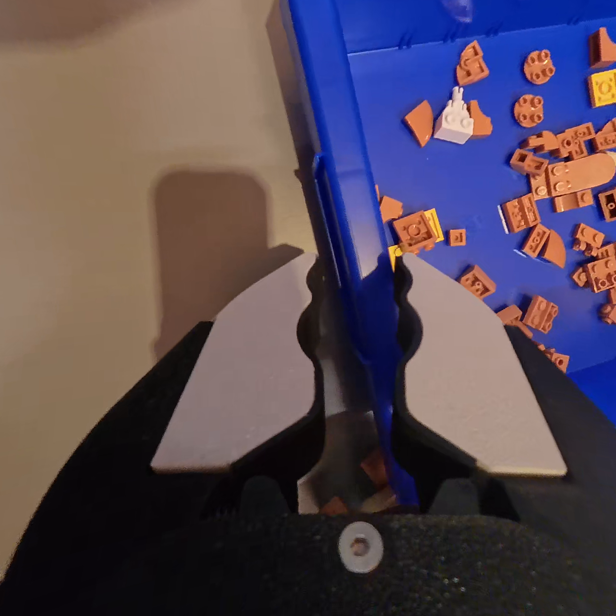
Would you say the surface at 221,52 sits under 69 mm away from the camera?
Nope.
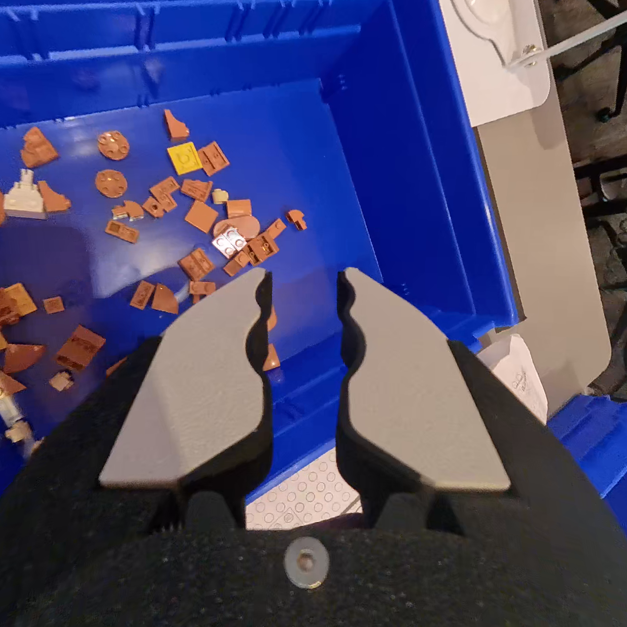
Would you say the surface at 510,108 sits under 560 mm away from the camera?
Yep.
